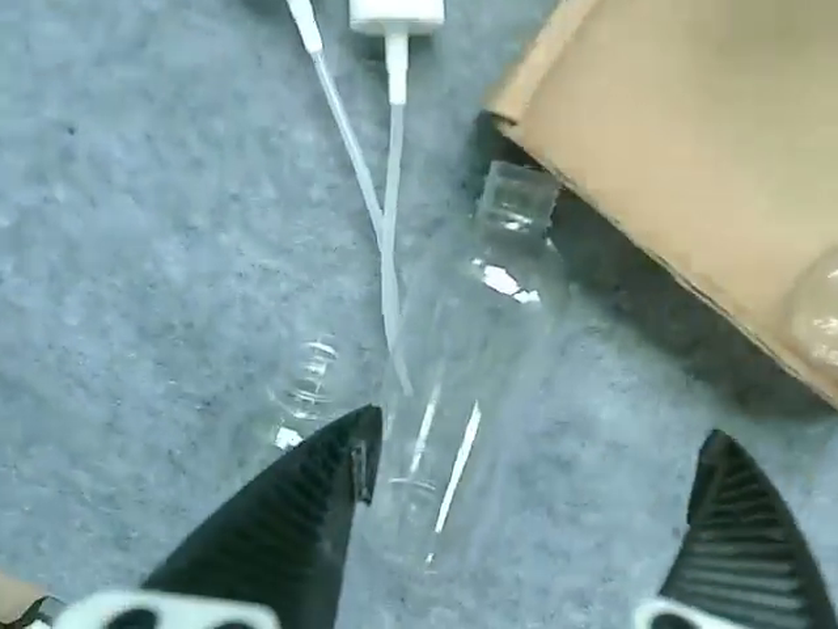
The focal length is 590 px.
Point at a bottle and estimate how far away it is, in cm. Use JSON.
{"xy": [487, 294], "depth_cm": 17.4}
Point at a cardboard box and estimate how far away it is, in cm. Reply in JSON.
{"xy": [685, 114], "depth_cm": 15.6}
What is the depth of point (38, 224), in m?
0.172
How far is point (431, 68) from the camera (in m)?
0.155
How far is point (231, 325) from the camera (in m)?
0.180
